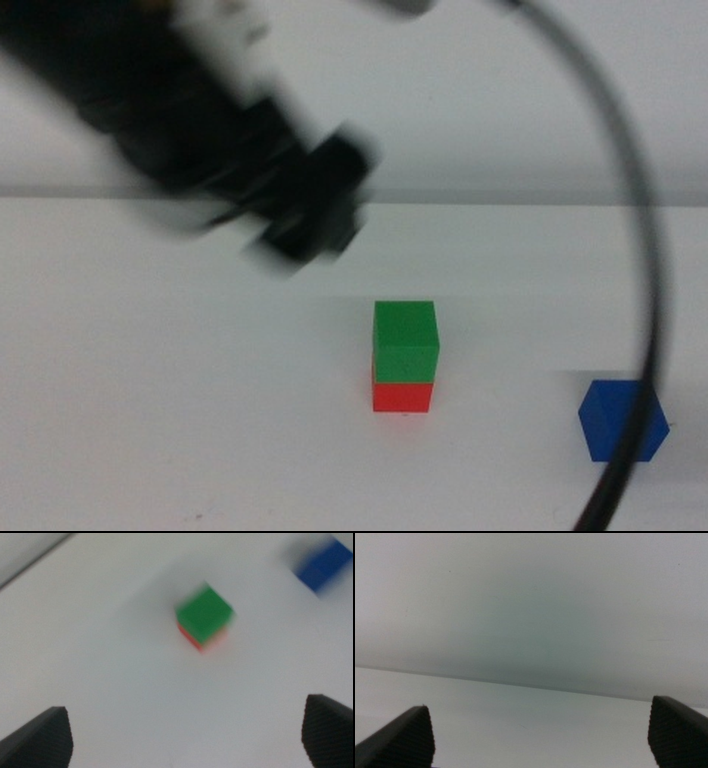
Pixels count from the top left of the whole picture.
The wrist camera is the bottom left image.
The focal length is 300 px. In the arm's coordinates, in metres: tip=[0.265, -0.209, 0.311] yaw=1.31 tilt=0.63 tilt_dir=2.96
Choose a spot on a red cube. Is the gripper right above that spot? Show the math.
Red cube: at (198, 640)
Where the gripper would land: (195, 723)
Offset right in the image ≈ 0.012 m
Offset up in the image ≈ 0.103 m
Image right, in the arm's axes = (cos(yaw), sin(yaw)) = (cos(1.31), sin(1.31)) = (0.258, 0.966)
Image up, in the arm's axes = (-sin(yaw), cos(yaw)) = (-0.966, 0.258)
Move = offset right · image right + offset up · image up = 0.012 · (0.258, 0.966) + 0.103 · (-0.966, 0.258) = (-0.096, 0.038) m
New position = tip + move = (0.265, -0.209) + (-0.096, 0.038) = (0.169, -0.171) m
Length of the move = √((-0.096)² + 0.038²) = 0.103 m
Lined up (within 0.02 m)? 0.103 ≥ 0.02, so no
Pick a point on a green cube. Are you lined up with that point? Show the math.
Green cube: at (205, 611)
Where the gripper would land: (195, 723)
Offset right in the image ≈ 0.022 m
Offset up in the image ≈ 0.125 m
Image right, in the arm's axes = (cos(yaw), sin(yaw)) = (cos(1.31), sin(1.31)) = (0.258, 0.966)
Image up, in the arm's axes = (-sin(yaw), cos(yaw)) = (-0.966, 0.258)
Move = offset right · image right + offset up · image up = 0.022 · (0.258, 0.966) + 0.125 · (-0.966, 0.258) = (-0.115, 0.054) m
New position = tip + move = (0.265, -0.209) + (-0.115, 0.054) = (0.150, -0.155) m
Length of the move = √((-0.115)² + 0.054²) = 0.127 m
Lined up (within 0.02 m)? 0.127 ≥ 0.02, so no
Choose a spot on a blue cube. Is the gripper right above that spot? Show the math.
Blue cube: at (325, 565)
Where the gripper would land: (195, 723)
Offset right in the image ≈ 0.185 m
Offset up in the image ≈ 0.195 m
Image right, in the arm's axes = (cos(yaw), sin(yaw)) = (cos(1.31), sin(1.31)) = (0.258, 0.966)
Image up, in the arm's axes = (-sin(yaw), cos(yaw)) = (-0.966, 0.258)
Move = offset right · image right + offset up · image up = 0.185 · (0.258, 0.966) + 0.195 · (-0.966, 0.258) = (-0.141, 0.229) m
New position = tip + move = (0.265, -0.209) + (-0.141, 0.229) = (0.124, 0.020) m
Length of the move = √((-0.141)² + 0.229²) = 0.269 m
Lined up (within 0.02 m)? 0.269 ≥ 0.02, so no
